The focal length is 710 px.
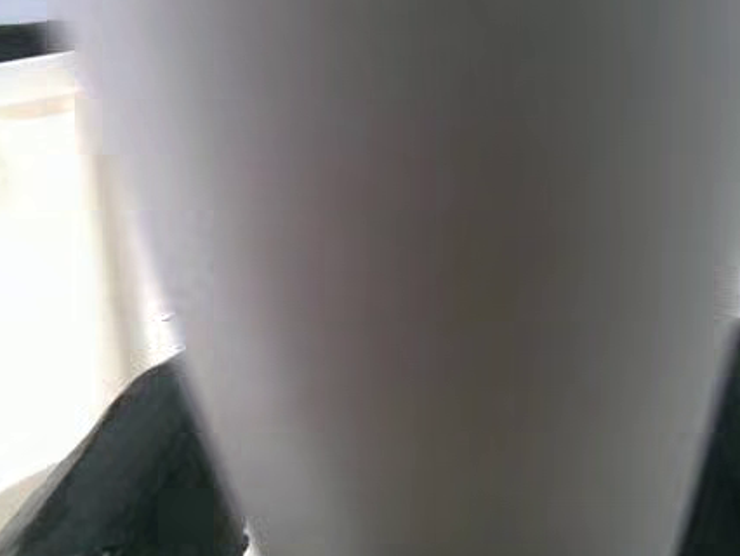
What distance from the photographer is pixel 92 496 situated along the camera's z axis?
0.208 ft

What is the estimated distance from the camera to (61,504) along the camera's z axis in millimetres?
63

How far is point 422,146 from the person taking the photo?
0.044 metres

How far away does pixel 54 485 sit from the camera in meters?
0.066

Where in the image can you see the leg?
[436, 226]

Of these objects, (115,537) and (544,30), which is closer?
(544,30)

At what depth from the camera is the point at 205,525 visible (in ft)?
0.238

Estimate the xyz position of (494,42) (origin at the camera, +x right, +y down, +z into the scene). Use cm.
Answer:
(0.7, -1.4, 4.1)

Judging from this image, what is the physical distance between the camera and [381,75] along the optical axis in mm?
43

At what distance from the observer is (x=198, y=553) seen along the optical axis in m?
0.072

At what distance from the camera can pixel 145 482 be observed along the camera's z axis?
65mm

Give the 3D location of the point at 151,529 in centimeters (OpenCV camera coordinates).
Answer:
(-1.9, 2.3, 6.4)

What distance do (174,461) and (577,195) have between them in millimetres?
45
